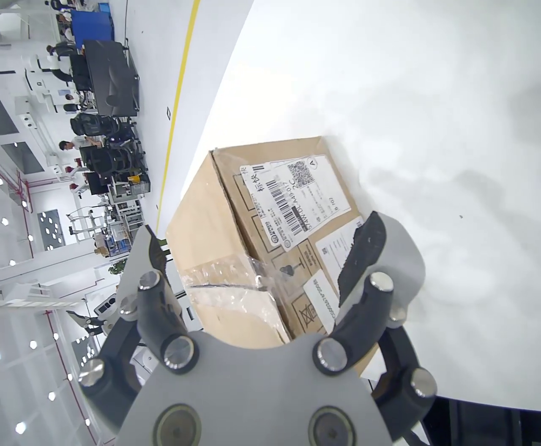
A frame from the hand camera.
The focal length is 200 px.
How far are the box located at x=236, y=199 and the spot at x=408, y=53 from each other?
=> 0.7 ft
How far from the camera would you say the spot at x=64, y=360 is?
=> 16.1 ft
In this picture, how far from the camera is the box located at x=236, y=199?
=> 0.5 ft
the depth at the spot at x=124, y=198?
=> 13.2 ft
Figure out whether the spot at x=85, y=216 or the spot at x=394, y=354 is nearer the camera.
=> the spot at x=394, y=354
